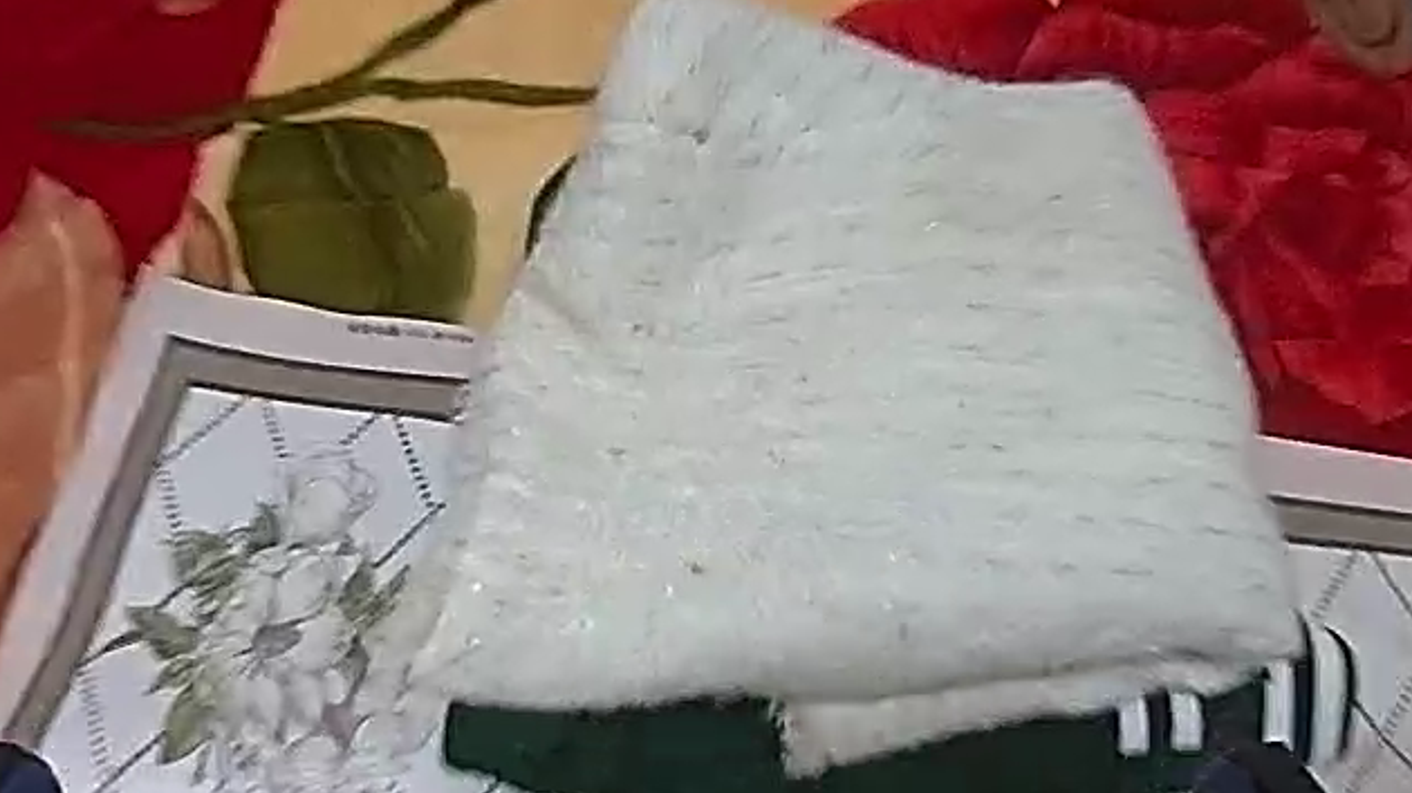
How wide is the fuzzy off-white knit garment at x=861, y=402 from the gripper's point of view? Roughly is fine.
approximately 10 in
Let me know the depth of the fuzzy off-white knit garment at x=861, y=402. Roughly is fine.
approximately 16 in
